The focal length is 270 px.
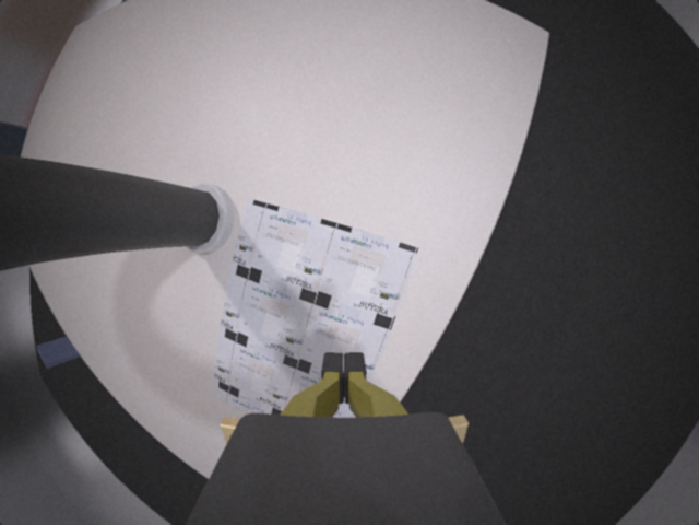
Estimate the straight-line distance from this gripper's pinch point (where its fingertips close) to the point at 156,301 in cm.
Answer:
36.5

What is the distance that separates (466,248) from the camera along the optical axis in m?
0.275

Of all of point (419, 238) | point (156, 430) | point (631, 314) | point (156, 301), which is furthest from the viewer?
point (631, 314)

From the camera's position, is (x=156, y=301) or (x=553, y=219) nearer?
(x=156, y=301)

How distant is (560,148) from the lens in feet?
3.309

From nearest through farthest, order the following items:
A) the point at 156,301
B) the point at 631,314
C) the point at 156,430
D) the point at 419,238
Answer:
the point at 419,238, the point at 156,301, the point at 156,430, the point at 631,314

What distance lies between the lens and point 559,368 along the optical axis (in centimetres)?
108.7

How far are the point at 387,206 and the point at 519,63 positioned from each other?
27.8 centimetres

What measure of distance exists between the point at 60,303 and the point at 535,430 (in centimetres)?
221.1

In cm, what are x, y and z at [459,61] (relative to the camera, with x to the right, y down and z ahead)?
(13.8, -25.2, 25.5)

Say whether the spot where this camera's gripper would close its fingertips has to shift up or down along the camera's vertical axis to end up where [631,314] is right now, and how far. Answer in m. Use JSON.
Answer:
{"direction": "down", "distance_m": 0.257}

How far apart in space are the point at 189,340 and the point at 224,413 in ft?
0.416

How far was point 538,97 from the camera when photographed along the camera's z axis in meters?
1.000

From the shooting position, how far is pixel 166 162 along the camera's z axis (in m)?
0.329

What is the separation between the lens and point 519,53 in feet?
0.782

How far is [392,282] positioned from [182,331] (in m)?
0.312

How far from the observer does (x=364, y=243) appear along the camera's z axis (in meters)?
0.292

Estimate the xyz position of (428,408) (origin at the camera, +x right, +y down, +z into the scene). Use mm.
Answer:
(408, 752, 1217)

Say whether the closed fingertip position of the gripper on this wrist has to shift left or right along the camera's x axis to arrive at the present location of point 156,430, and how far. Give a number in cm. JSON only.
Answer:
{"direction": "left", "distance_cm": 39.9}

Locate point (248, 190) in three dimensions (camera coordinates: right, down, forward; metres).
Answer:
(-0.124, -0.088, 0.309)

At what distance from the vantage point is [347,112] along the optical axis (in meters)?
0.283

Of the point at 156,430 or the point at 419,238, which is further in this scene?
the point at 156,430

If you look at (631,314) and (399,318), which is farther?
(631,314)

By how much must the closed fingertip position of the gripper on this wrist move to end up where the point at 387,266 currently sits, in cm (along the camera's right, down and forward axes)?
(4.4, -5.5, 14.8)

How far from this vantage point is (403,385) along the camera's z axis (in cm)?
29.7

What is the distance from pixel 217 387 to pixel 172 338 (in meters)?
0.106

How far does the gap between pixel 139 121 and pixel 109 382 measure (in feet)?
1.830
